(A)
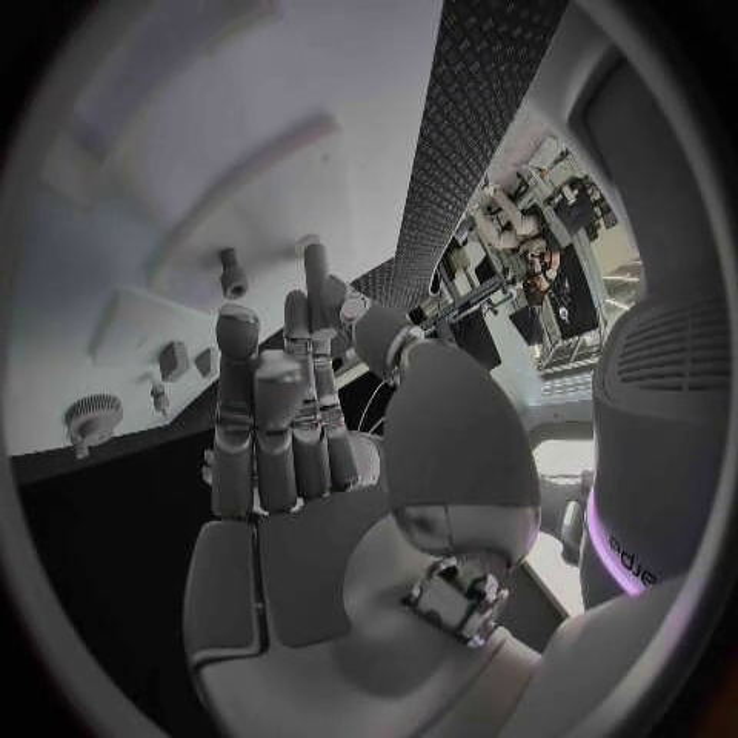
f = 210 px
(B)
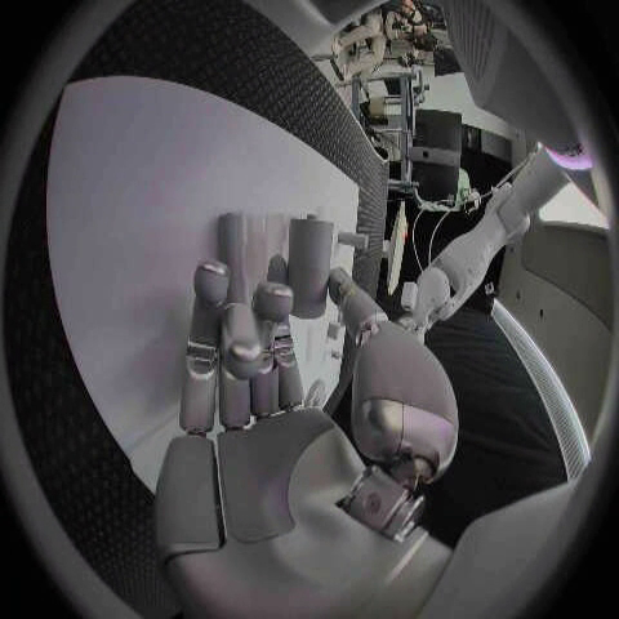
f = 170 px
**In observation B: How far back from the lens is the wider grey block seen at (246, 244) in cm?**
About 11.1 centimeters

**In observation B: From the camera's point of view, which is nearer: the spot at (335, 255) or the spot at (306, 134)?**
The spot at (306, 134)

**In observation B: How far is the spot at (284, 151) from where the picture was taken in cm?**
About 13.1 centimeters

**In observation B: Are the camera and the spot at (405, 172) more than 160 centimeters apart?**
No

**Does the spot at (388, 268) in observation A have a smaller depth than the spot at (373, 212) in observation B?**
Yes

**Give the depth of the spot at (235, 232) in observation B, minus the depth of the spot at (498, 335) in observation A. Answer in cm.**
-282.2 centimeters

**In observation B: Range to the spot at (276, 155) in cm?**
About 12.5 centimeters

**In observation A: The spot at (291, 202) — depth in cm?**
About 8.6 centimeters

